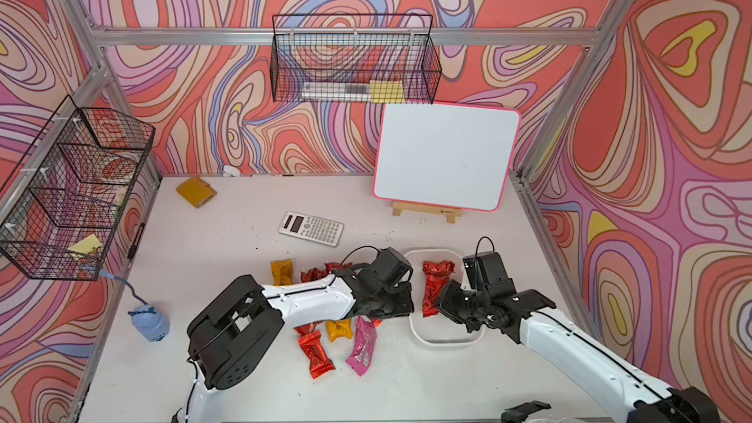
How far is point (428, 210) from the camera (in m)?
1.073
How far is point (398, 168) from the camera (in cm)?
106.8
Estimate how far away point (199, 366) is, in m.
0.533
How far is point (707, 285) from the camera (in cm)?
67.0
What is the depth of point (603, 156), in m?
0.909
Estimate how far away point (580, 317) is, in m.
0.951
